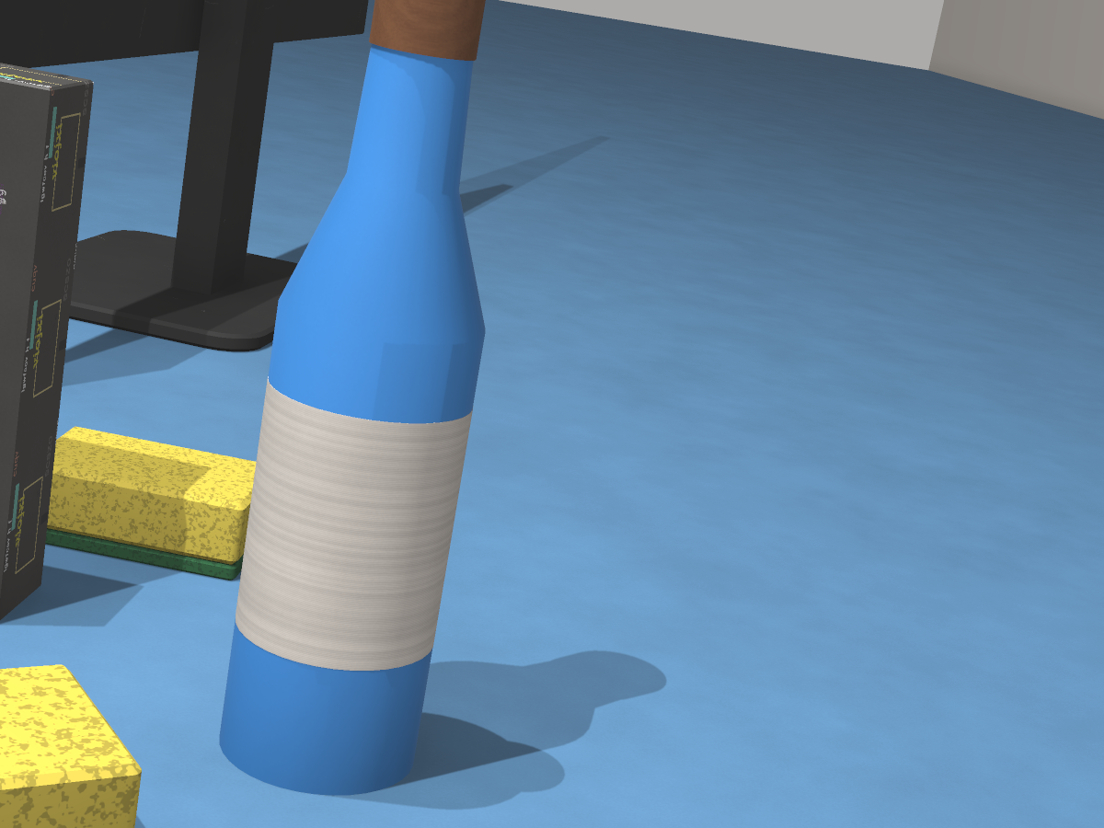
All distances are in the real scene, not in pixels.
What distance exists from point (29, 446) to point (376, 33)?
0.201 m

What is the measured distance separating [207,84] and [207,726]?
22.20 inches

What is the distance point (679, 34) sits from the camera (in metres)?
5.075

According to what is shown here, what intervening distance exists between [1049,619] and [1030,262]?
1.138 metres

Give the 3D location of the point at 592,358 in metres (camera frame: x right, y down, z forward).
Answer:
(0.025, -0.034, 1.127)

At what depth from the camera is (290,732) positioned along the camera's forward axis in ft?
1.734

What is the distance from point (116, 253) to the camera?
44.64 inches

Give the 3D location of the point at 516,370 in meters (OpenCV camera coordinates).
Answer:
(-0.021, -0.025, 1.064)

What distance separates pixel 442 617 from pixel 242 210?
0.481 m

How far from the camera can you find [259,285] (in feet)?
3.662

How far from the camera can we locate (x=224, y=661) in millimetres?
611

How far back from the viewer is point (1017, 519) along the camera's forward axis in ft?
3.093

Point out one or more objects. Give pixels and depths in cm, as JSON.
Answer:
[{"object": "bottle", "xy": [363, 434], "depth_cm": 50.4}]

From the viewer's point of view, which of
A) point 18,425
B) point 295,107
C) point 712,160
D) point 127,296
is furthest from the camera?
point 712,160

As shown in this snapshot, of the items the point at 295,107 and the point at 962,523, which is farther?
the point at 295,107

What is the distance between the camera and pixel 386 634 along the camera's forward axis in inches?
20.66

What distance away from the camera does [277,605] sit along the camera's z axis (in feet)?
1.713

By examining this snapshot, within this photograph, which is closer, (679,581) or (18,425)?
(18,425)
